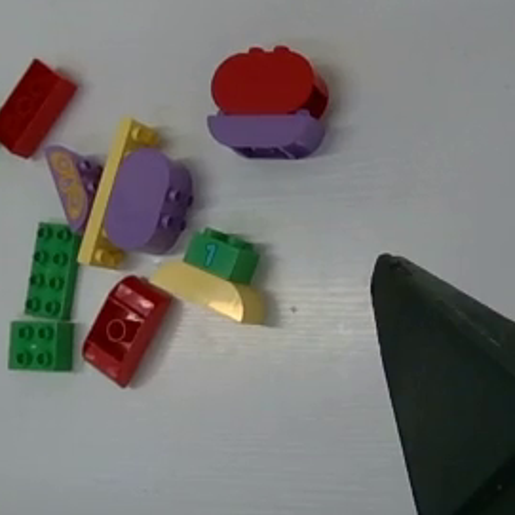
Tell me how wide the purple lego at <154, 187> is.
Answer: roughly 1.8 inches
